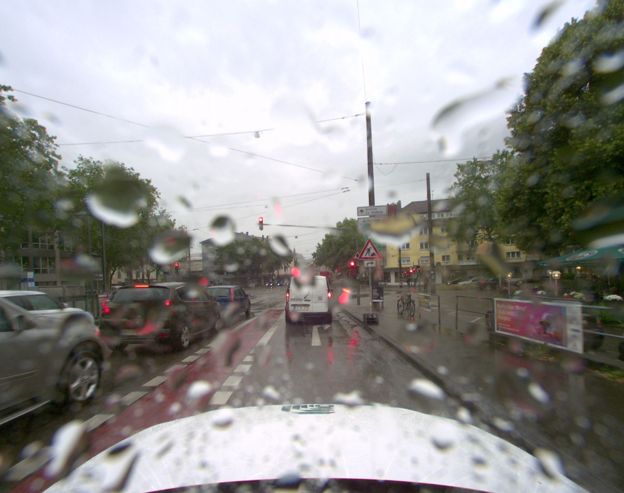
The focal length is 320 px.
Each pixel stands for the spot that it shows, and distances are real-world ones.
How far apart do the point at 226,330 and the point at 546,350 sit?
10328 mm

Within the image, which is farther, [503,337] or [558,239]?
[558,239]

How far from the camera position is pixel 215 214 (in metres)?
23.2

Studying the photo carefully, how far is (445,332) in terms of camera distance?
28.7 ft

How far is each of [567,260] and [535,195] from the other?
19.9 ft

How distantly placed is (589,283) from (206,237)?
85.5ft

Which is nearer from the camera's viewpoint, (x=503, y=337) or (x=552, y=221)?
(x=503, y=337)

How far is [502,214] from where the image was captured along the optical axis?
24.9m

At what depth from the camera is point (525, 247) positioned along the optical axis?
23522 millimetres

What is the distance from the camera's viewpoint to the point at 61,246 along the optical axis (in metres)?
50.7

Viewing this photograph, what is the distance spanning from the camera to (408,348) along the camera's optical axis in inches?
266

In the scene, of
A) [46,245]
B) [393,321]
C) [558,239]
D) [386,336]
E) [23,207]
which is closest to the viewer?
[386,336]

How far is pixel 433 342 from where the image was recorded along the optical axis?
7.33 m

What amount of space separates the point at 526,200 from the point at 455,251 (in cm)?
4230

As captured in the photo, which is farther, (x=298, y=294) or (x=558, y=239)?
(x=558, y=239)

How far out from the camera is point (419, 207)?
1876 centimetres

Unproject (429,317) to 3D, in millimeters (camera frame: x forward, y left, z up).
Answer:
(14022, -5109, -3104)

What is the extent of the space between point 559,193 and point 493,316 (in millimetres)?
15599

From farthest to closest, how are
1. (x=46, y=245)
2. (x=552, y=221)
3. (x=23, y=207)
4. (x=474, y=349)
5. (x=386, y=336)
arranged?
(x=46, y=245) > (x=23, y=207) > (x=552, y=221) > (x=386, y=336) > (x=474, y=349)

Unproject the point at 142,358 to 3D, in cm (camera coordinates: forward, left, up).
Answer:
(647, 357, -233)

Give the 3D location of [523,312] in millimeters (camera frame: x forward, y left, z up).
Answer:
(6742, -4398, -1371)

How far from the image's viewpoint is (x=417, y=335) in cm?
832

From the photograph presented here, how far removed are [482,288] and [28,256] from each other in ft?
215
